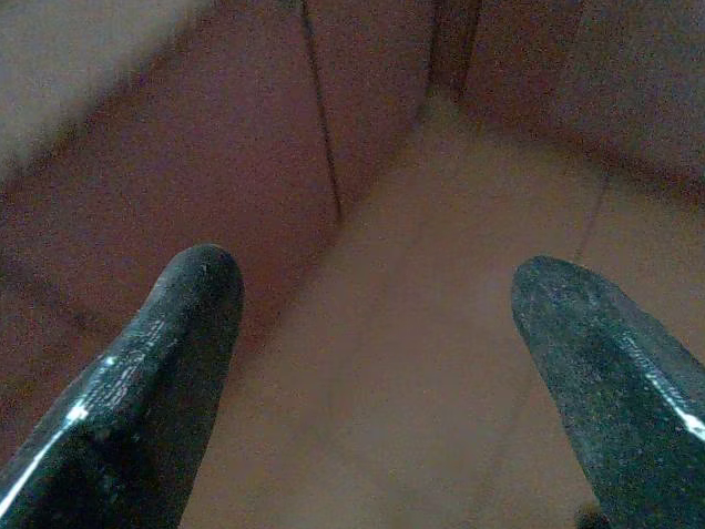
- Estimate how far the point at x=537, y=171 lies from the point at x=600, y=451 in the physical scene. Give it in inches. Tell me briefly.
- The Euclidean distance from the point at x=600, y=451 to the point at x=537, y=171 measures 36.6 in.
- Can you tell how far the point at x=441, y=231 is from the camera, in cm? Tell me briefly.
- The camera sees the point at x=441, y=231 at a depth of 88.2 cm.
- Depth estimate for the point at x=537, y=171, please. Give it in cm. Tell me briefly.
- In this image, the depth of the point at x=537, y=171 is roughly 90.9 cm.
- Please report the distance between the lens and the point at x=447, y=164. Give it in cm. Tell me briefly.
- In camera coordinates, the point at x=447, y=164 has a depth of 94.5 cm.
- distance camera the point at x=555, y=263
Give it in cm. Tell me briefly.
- From the viewpoint of this photo, the point at x=555, y=263 is 9.3 cm away.
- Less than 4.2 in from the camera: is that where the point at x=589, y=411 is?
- yes
